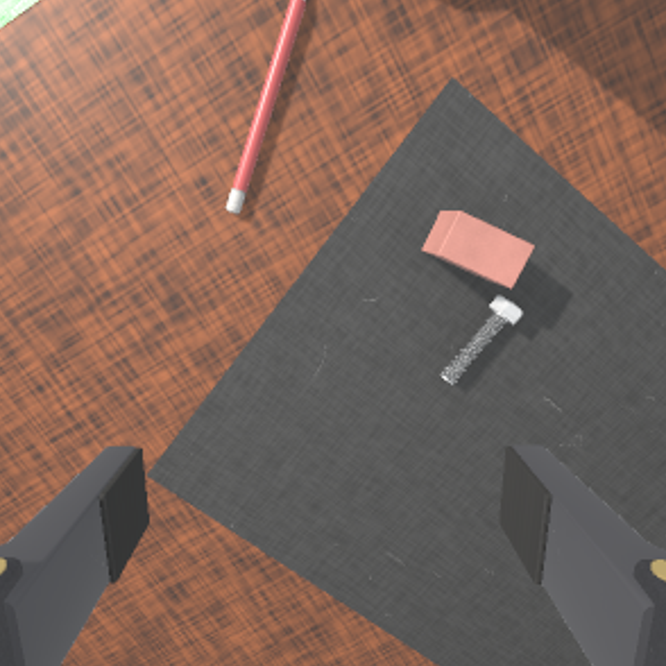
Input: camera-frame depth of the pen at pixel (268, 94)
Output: 29.1 cm
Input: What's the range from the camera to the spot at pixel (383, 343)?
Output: 33.8 cm
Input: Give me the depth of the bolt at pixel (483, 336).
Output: 32.7 cm
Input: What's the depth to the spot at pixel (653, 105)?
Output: 31.6 cm
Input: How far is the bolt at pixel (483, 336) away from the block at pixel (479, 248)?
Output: 6.6 cm
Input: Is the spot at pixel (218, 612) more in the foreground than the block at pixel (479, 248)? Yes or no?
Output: No
